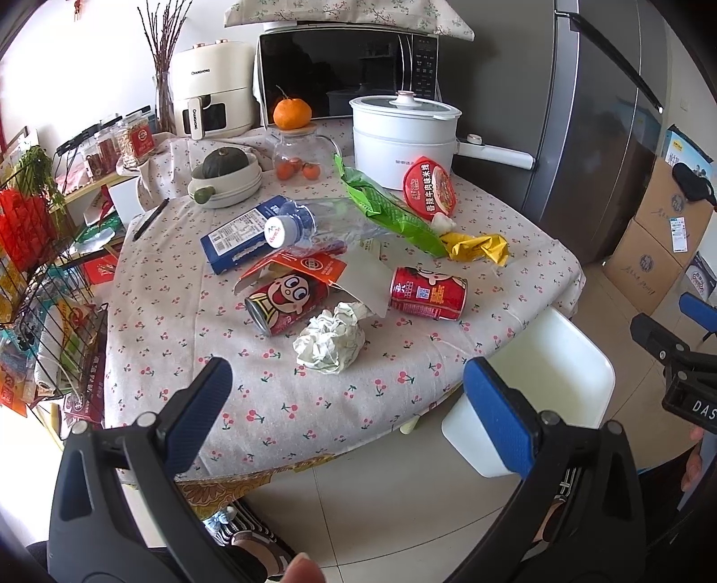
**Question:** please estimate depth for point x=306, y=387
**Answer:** roughly 10.0 in

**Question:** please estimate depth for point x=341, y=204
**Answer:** roughly 12.5 in

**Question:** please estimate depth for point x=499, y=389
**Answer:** roughly 3.1 in

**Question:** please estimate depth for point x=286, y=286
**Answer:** roughly 11.4 in

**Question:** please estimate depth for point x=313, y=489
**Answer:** roughly 16.3 in

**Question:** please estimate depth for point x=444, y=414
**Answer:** roughly 20.3 in

